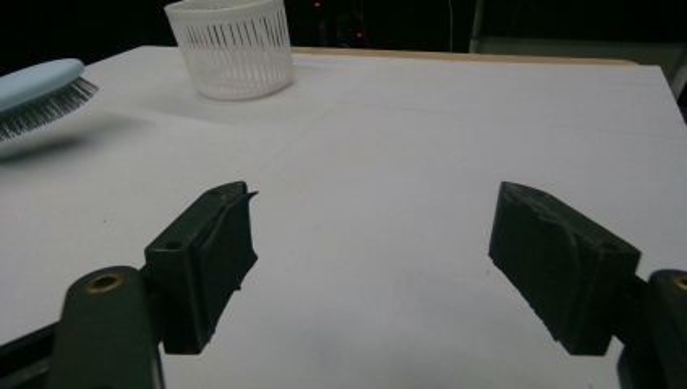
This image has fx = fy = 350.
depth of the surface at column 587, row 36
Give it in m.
1.365
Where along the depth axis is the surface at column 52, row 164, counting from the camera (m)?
0.313
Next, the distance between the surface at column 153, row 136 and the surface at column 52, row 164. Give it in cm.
8.6
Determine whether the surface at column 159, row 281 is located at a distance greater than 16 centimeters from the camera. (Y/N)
N
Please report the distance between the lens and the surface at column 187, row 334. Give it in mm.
71
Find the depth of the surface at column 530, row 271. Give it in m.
0.084
